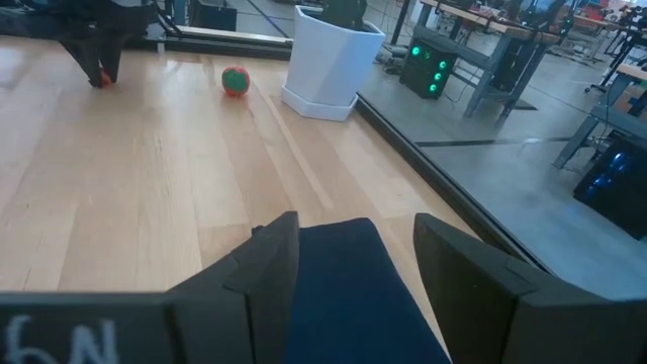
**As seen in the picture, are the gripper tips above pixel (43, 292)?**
Yes.

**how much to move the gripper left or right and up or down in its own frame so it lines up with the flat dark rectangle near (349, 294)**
1.0 centimeters right, 11.4 centimeters down.

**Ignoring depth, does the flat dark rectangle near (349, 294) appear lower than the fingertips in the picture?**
Yes.

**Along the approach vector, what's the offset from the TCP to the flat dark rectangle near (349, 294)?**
Approximately 10.9 centimeters.

